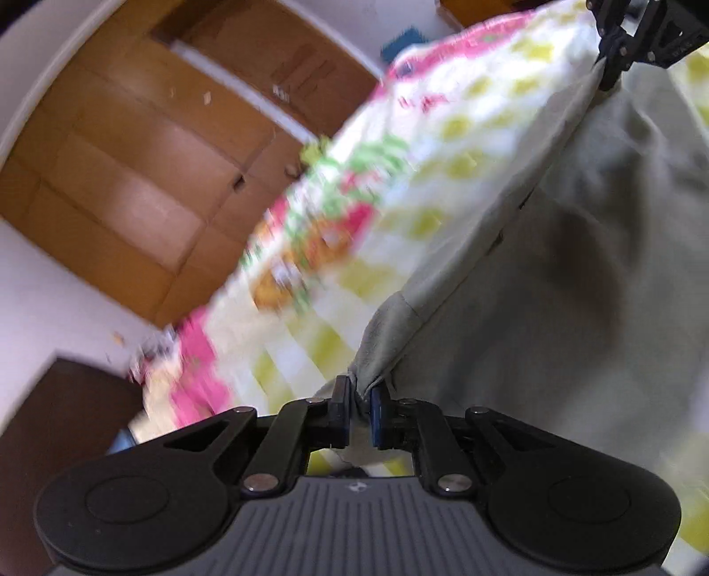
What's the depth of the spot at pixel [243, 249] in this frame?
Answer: 217.3 cm
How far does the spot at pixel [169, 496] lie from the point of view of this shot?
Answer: 5.1 cm
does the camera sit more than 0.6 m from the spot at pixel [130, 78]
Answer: yes
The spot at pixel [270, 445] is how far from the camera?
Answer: 7.3 cm
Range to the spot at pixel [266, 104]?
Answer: 236.1 cm
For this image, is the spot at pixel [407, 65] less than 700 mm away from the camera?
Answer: no
